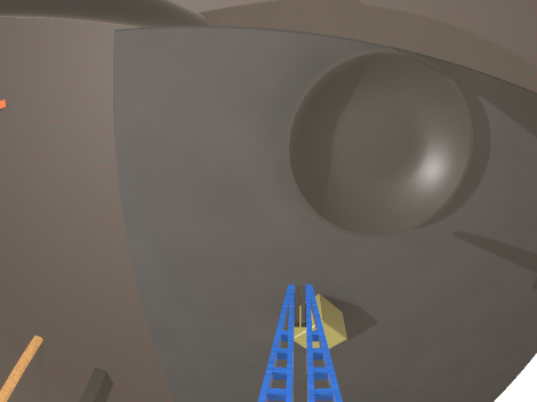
the cube offset from the fingertips along pointing direction	9.3 centimeters.
the cube lateral displacement relative to the gripper	2.9 centimeters right.
shift to point the jaws at point [344, 155]	3.6 centimeters right, 2.1 centimeters up.
Gripper-view vertical move to the cube	Down.
point [334, 251] horizontal side vs hand	Right.
depth of point [334, 251]	29.4 centimeters.
claw tip to point [382, 252] distance	17.4 centimeters.
